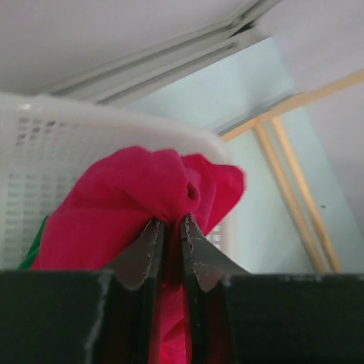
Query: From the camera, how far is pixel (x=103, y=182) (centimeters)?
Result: 14.3
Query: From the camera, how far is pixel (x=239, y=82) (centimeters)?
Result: 51.7
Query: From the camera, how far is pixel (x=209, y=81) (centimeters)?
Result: 48.4
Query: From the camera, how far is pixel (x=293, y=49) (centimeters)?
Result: 55.8
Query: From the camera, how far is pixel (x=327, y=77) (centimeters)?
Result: 53.6
